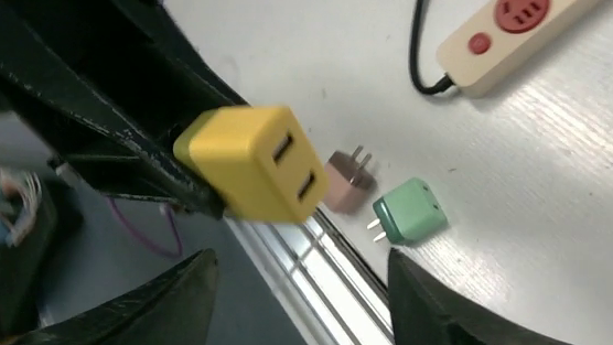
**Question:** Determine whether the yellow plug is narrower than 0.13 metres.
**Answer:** Yes.

